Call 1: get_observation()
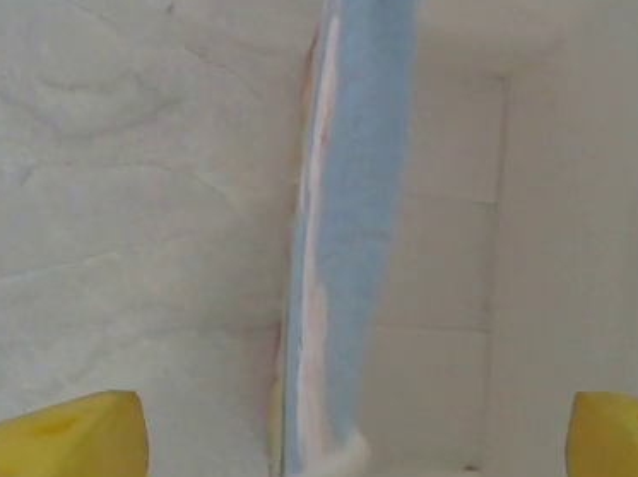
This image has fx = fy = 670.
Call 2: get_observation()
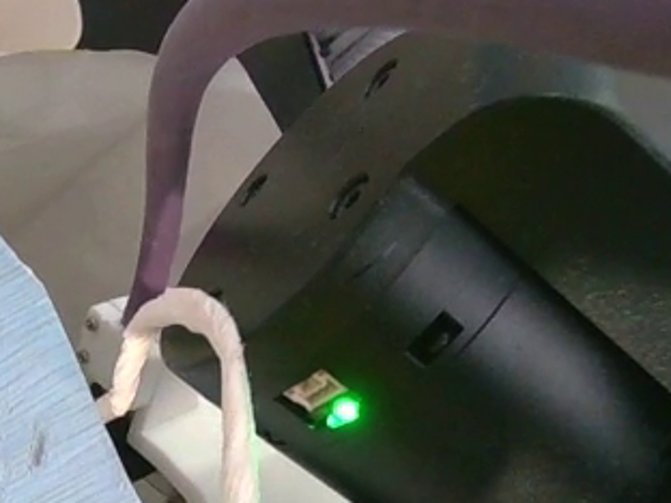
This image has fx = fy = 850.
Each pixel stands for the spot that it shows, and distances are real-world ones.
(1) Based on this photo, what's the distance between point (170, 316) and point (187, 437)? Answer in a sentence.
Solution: A straight line from point (170, 316) to point (187, 437) would be 3.1 inches long.
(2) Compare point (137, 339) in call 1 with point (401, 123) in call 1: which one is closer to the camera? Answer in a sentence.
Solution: In the comparison between point (137, 339) in call 1 and point (401, 123) in call 1, the closer to the camera is point (401, 123) in call 1.
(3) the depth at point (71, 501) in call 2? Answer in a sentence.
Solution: The distance between the lens and point (71, 501) in call 2 is 5.2 inches.
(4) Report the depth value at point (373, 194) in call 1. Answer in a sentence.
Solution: Point (373, 194) in call 1 is at a depth of 4.1 inches.
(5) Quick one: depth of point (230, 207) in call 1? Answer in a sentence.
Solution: The z-distance from the camera to point (230, 207) in call 1 is 13.7 inches.
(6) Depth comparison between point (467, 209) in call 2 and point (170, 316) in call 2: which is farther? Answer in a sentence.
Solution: Of point (467, 209) in call 2 and point (170, 316) in call 2, the one farther from the camera is point (170, 316) in call 2.
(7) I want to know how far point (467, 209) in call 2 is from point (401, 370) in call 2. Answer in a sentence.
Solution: Between point (467, 209) in call 2 and point (401, 370) in call 2, the distance is 0.8 inches.
